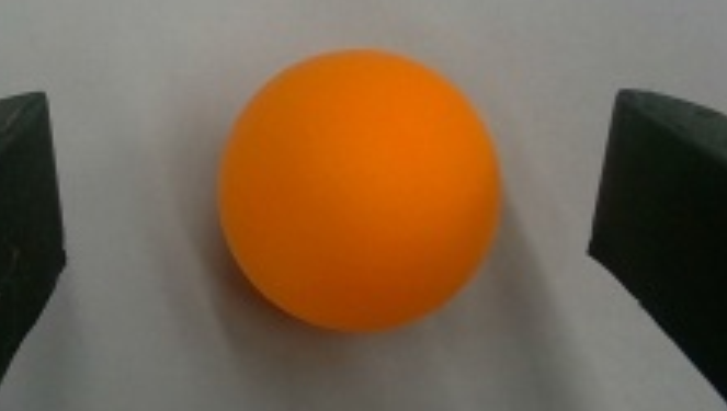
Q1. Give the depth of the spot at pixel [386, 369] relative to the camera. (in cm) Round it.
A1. 12 cm

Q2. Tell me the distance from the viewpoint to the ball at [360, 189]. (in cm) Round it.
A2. 9 cm

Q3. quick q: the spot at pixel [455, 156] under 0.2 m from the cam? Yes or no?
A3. yes

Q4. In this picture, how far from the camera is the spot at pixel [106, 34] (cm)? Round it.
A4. 12 cm

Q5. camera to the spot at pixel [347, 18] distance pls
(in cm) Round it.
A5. 13 cm

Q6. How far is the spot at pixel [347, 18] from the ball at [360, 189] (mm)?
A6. 51 mm

